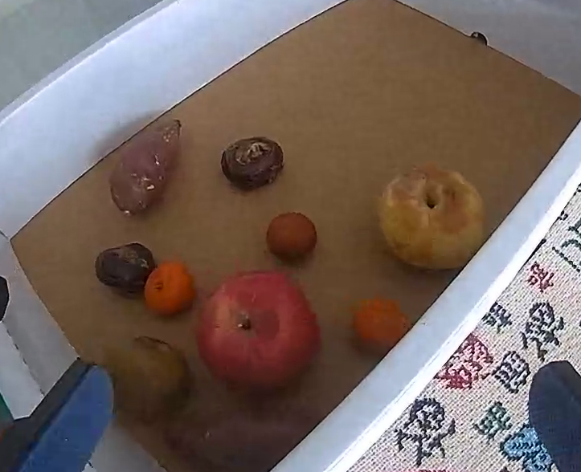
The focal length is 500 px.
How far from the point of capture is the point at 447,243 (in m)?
0.273

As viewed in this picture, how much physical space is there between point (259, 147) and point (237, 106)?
79mm

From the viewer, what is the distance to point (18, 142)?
319mm

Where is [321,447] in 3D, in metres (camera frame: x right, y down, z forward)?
(0.011, 0.080, 0.174)

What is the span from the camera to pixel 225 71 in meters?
0.433

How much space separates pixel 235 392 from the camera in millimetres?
283

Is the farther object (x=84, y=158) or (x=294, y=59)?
(x=294, y=59)

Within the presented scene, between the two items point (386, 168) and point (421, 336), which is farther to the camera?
point (386, 168)

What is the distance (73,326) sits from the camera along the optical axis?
12.43 inches

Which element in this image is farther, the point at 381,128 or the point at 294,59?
the point at 294,59

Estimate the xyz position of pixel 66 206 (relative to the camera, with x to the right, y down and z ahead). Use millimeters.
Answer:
(-183, -23, 373)

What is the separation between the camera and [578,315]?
283 mm

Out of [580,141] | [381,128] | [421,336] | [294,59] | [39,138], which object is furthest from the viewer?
[294,59]

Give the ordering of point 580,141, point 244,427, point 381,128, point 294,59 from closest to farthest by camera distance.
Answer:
point 580,141 < point 244,427 < point 381,128 < point 294,59

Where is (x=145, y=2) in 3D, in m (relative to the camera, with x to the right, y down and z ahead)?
(-0.513, -0.801, 1.525)

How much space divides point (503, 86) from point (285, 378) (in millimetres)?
313

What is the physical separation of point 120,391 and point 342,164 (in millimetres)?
221

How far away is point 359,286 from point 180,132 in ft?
0.659

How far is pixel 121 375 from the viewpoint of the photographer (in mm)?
263

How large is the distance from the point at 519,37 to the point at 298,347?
0.344 m

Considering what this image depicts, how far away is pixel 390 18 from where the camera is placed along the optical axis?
45.6cm

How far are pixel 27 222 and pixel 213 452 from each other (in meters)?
0.242

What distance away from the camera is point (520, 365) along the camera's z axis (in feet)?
0.893
